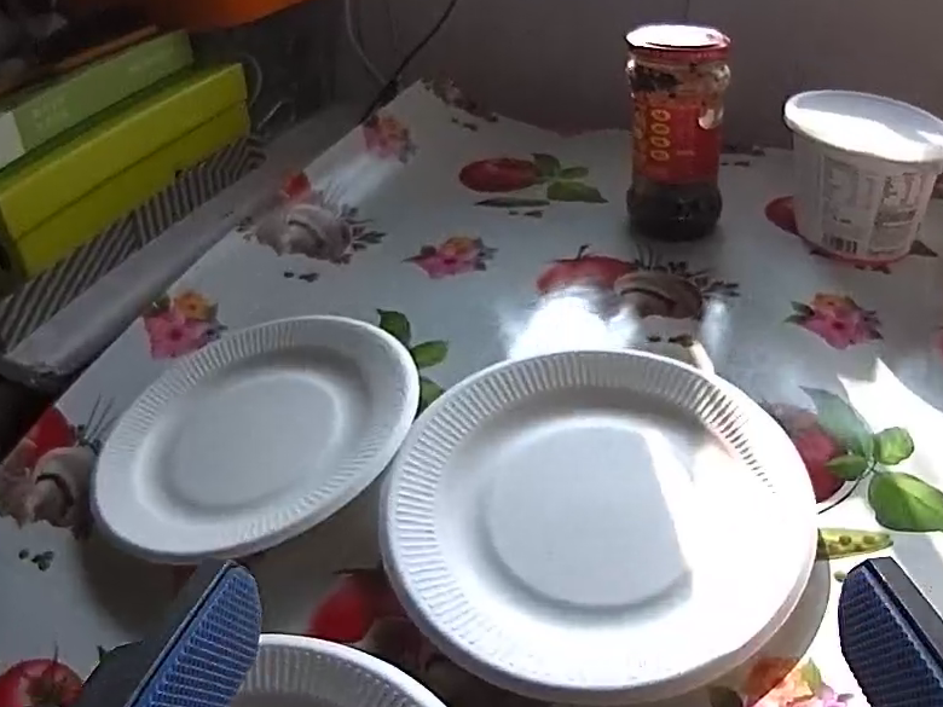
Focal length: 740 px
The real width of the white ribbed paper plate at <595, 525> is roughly 173 millimetres.
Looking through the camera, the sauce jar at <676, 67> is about 421 millimetres away.
